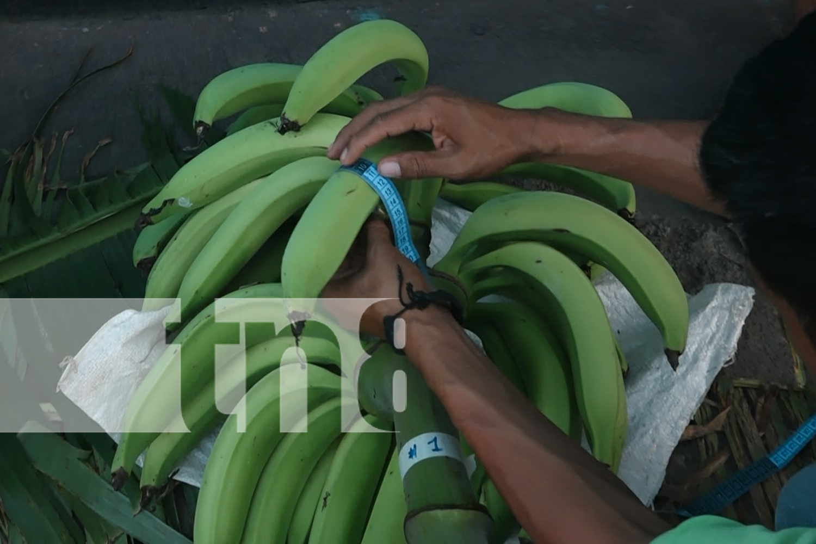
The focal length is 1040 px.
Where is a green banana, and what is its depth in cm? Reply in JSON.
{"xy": [588, 242], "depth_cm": 99.6}
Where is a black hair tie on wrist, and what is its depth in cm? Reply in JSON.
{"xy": [419, 305], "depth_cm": 91.5}
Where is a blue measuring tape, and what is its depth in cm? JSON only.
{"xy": [390, 208], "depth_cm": 90.8}
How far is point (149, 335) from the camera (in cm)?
106.8
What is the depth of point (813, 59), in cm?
74.4
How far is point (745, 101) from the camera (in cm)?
76.7
